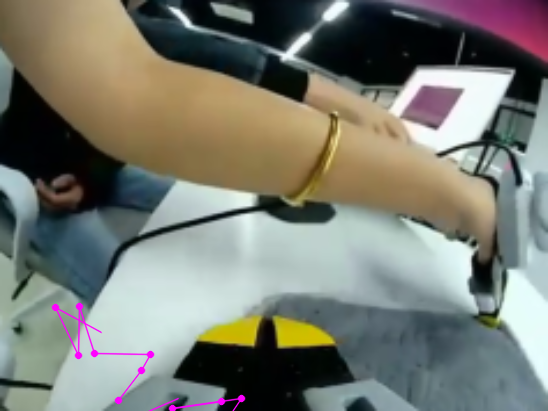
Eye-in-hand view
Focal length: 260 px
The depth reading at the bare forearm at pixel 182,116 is 0.12 metres.
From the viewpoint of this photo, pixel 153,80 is 0.11 metres away.
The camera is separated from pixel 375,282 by 0.22 metres.
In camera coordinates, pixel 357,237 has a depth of 0.30 metres.
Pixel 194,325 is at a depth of 0.12 metres.
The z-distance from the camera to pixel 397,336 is 0.16 metres.
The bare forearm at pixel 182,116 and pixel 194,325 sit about 0.11 metres from each other.
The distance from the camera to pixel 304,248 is 0.23 metres.
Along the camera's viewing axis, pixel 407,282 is 0.24 metres out.
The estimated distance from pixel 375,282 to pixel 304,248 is 0.08 metres.
